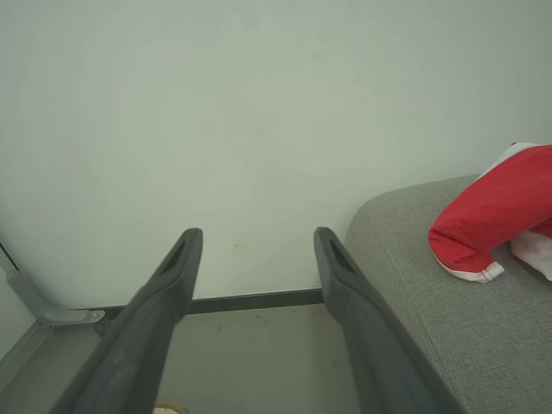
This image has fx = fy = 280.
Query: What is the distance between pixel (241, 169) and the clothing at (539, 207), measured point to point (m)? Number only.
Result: 0.465
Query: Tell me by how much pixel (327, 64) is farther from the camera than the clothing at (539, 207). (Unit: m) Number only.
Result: 0.262
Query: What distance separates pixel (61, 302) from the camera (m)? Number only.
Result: 0.792
